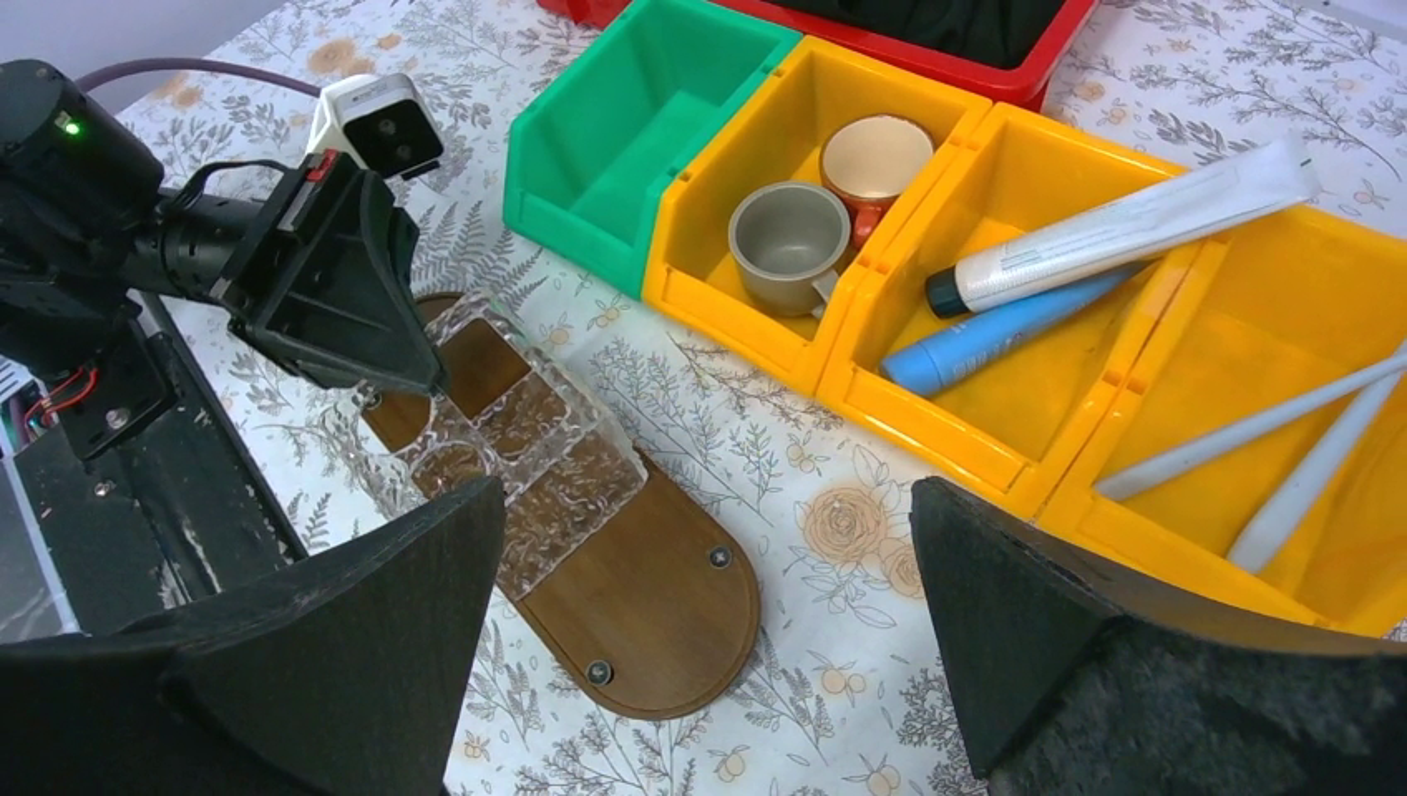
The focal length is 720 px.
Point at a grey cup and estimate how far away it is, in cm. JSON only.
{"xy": [788, 228], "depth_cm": 41.3}
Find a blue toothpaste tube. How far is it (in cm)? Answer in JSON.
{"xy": [939, 360], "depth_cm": 36.7}
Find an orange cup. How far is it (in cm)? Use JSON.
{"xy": [876, 153], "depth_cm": 40.1}
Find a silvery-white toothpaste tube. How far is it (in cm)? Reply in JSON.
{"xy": [1263, 181], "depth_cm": 29.8}
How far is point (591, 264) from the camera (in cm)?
43.5
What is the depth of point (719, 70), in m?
0.48
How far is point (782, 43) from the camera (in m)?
0.42
